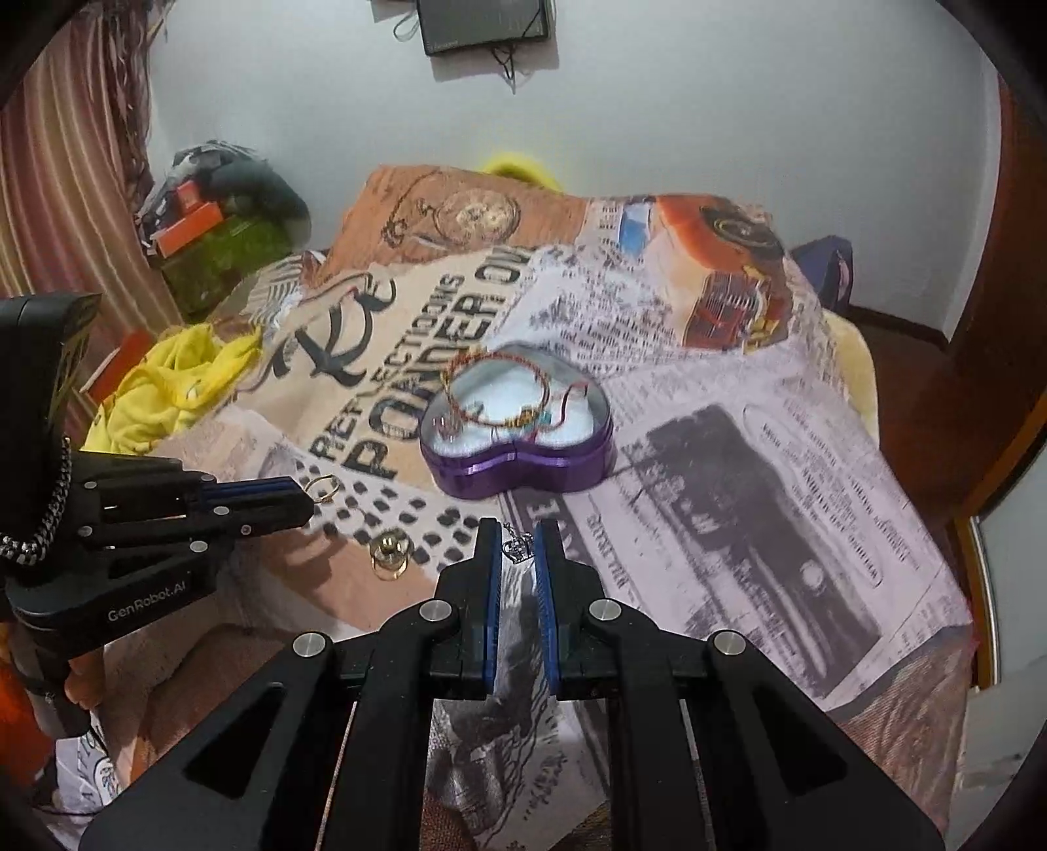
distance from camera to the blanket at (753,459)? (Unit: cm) The blanket at (753,459) sits about 19 centimeters away.
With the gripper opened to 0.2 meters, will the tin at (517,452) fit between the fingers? yes
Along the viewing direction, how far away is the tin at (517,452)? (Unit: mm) The tin at (517,452) sits about 196 millimeters away.
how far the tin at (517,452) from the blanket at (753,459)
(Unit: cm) Roughly 13 centimeters in a straight line.
